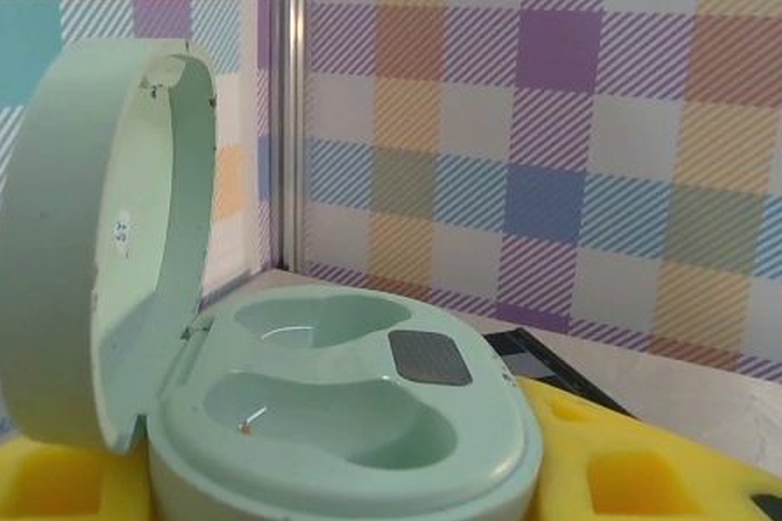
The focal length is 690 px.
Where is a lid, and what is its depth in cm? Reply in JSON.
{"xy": [77, 215], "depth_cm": 5.5}
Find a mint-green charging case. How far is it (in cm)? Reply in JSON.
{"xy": [342, 434], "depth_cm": 7.1}
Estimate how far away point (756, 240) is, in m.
0.701
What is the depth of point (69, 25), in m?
0.604
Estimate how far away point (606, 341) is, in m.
0.794
